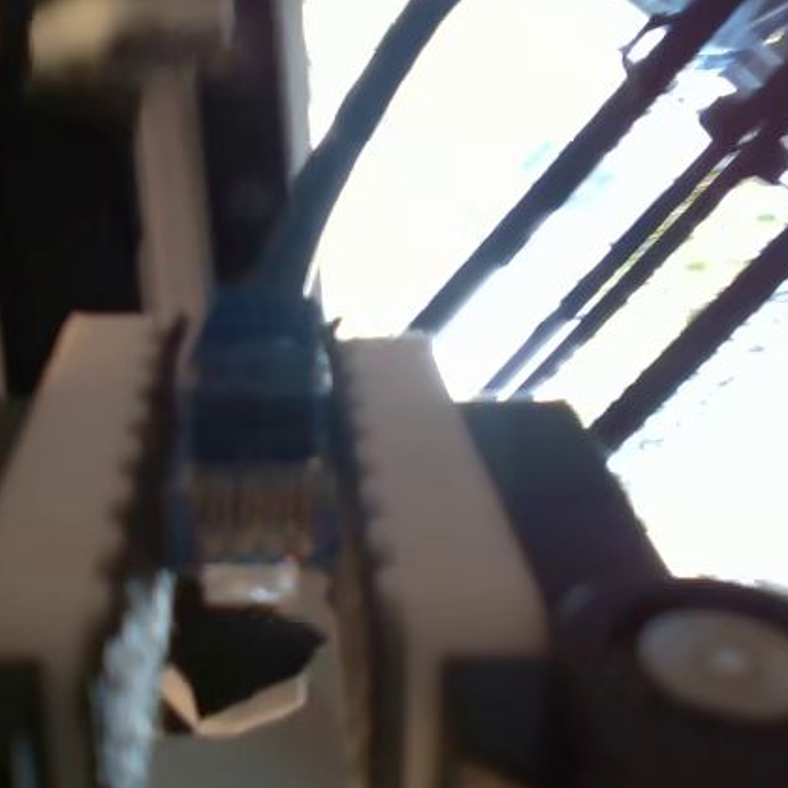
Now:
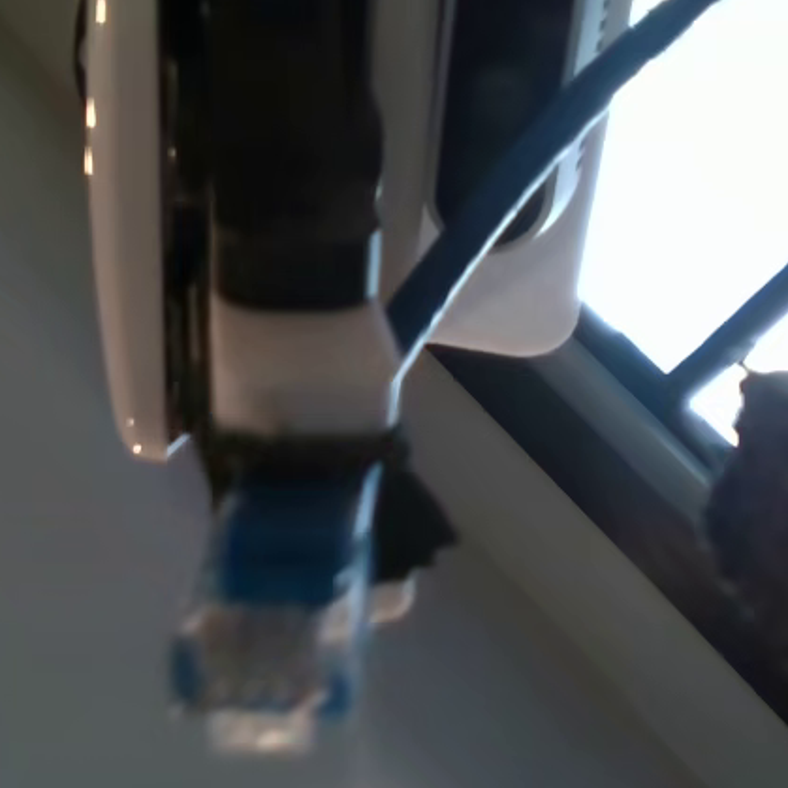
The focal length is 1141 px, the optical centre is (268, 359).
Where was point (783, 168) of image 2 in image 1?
[433, 202]
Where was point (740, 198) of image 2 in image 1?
[398, 229]
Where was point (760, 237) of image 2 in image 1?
[418, 265]
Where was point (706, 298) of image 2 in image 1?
[375, 322]
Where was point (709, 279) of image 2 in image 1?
[377, 304]
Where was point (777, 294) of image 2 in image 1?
[435, 316]
